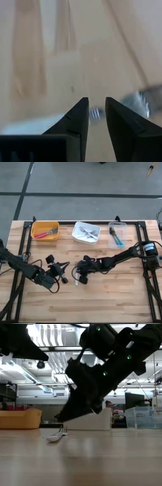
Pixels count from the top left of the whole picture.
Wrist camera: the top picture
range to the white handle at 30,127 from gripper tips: 76 mm.
